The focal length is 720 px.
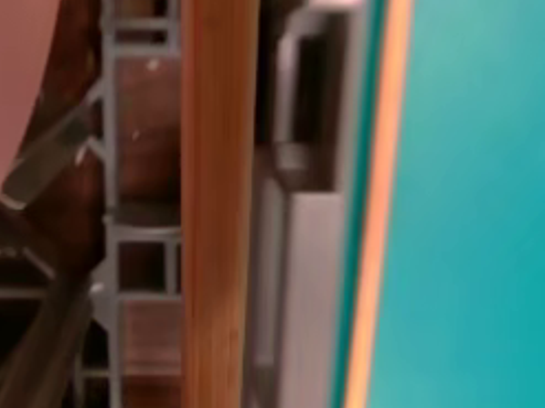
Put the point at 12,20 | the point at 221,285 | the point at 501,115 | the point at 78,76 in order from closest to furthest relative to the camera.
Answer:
the point at 221,285 < the point at 12,20 < the point at 78,76 < the point at 501,115

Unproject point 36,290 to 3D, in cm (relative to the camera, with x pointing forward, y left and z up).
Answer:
(20.8, 7.1, -2.6)

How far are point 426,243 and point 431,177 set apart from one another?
0.021 m

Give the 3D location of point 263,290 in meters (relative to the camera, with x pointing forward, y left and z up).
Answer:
(0.212, 0.003, -0.026)

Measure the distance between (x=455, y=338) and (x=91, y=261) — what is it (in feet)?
0.399

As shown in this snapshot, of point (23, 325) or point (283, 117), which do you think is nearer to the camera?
point (283, 117)

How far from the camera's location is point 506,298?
239mm

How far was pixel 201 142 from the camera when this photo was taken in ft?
0.248

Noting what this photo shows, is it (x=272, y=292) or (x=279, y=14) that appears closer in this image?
(x=279, y=14)

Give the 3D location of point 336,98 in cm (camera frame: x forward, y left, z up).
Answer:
(11.7, -1.0, 1.7)

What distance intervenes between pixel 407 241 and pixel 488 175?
31 mm

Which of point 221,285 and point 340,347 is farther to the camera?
point 340,347

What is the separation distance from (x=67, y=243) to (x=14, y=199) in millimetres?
26

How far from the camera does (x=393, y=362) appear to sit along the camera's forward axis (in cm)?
24.1

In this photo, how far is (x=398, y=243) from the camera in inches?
9.03

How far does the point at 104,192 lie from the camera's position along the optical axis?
8.25 inches

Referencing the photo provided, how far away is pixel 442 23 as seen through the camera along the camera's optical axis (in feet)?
0.698

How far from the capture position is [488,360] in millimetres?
245

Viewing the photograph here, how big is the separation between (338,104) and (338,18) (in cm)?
1.3

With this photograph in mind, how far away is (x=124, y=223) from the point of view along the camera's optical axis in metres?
0.208

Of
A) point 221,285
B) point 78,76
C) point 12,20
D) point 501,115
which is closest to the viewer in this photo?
point 221,285

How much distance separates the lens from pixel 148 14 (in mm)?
195

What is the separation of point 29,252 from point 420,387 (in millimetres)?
136
